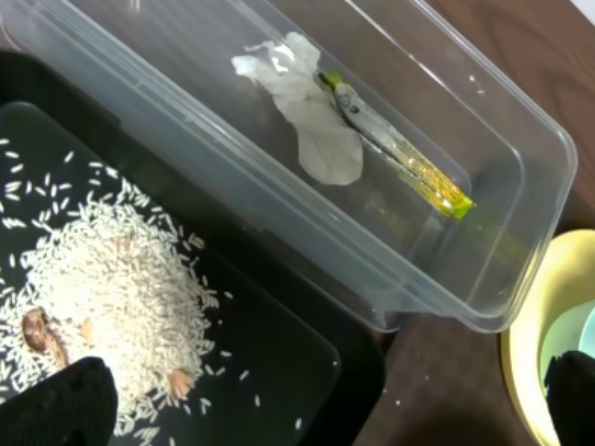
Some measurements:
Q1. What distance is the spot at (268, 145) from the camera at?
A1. About 317 mm

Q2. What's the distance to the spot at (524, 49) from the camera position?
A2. About 421 mm

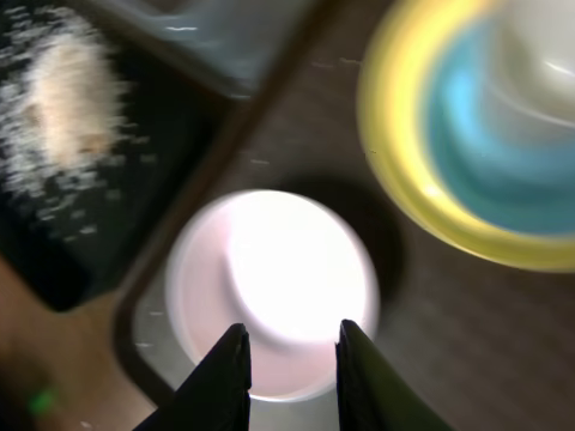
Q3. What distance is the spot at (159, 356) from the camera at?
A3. About 293 mm

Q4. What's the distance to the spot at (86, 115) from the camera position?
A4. About 311 mm

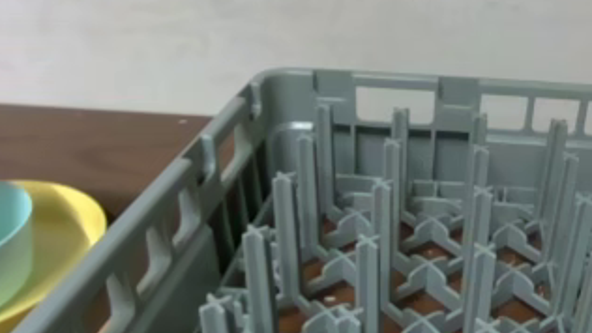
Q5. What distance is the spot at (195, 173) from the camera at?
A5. About 353 mm

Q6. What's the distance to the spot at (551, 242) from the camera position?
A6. About 378 mm

